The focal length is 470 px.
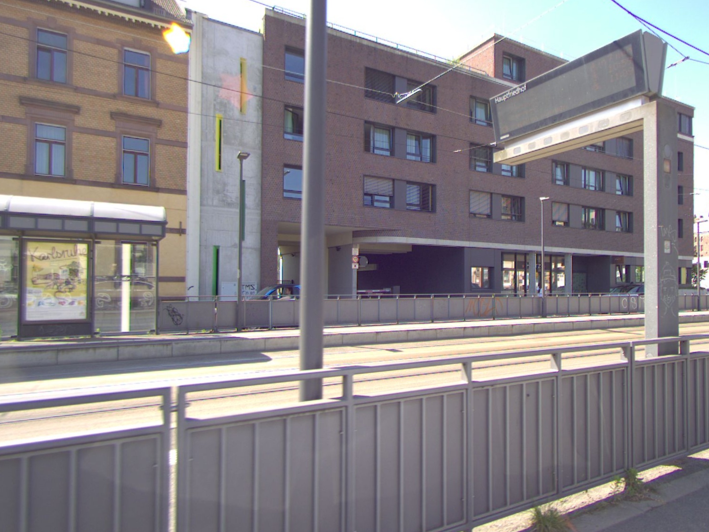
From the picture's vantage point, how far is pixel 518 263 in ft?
112

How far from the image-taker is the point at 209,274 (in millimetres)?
22401

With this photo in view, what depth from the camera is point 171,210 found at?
2151 centimetres

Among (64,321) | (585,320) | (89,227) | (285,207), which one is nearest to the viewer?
(89,227)

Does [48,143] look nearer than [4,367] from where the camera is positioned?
No

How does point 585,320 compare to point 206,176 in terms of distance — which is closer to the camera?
point 585,320

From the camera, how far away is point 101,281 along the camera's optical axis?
20.3 metres

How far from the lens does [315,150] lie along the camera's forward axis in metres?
2.18

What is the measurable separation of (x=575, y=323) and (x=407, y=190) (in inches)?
551

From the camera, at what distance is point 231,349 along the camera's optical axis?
10648mm

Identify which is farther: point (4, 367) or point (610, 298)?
point (610, 298)

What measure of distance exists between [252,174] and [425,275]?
14.4 meters

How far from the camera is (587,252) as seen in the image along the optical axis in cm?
3728

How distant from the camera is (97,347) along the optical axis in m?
9.58

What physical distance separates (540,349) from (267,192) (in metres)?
16.2

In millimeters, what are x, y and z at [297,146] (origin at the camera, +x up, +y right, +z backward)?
(517, -251, -2117)

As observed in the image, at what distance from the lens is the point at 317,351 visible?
405 inches

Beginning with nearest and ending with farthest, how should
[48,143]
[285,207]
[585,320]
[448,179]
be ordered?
[585,320], [48,143], [285,207], [448,179]

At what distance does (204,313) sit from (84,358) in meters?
3.49

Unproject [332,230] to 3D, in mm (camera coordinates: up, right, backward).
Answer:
(2154, -1352, -30075)

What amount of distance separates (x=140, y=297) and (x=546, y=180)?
2685cm

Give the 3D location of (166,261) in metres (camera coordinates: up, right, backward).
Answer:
(0.20, -8.37, -21.39)

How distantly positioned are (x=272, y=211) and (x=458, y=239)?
39.0ft
